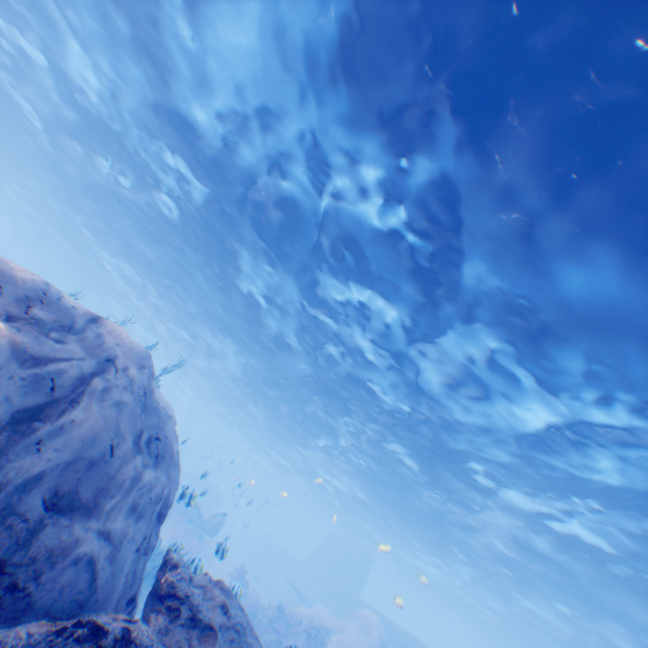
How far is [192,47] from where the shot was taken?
31.4 feet

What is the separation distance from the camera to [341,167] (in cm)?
936

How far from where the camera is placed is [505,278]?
8711 mm

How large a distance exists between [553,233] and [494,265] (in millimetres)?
1528

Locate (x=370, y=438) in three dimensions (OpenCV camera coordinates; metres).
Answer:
(2.97, 7.42, 20.92)

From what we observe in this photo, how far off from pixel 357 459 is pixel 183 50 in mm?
24850

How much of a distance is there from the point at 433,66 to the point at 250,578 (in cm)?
3396

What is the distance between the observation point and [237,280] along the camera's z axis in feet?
56.9

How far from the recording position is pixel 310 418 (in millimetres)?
24969

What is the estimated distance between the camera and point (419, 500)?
2300 centimetres

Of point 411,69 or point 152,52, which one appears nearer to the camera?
point 411,69

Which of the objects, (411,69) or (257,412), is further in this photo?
(257,412)

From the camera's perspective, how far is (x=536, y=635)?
91.7 feet

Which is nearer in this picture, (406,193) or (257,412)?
(406,193)

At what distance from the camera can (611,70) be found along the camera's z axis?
535cm

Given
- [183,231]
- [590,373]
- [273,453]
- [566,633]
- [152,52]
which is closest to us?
[590,373]

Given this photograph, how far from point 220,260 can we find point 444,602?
50.1 metres

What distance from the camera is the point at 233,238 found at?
14930mm

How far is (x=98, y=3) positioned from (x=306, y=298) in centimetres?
1207

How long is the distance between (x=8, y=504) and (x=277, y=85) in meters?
10.2

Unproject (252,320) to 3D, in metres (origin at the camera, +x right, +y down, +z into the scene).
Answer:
(-4.29, -0.21, 19.45)

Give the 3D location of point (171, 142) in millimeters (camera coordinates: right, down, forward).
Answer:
(-6107, -7283, 12984)

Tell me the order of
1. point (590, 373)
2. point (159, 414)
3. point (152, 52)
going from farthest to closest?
point (152, 52), point (590, 373), point (159, 414)
